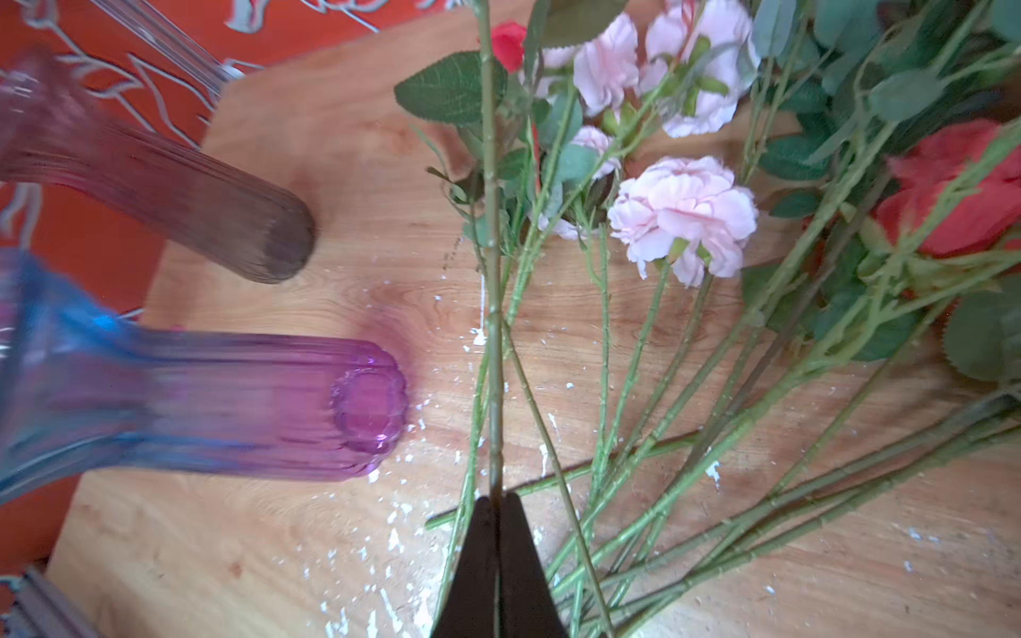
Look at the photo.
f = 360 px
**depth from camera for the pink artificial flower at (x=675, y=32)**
approximately 23.6 centimetres

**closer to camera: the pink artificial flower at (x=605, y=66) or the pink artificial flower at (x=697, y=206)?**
the pink artificial flower at (x=697, y=206)

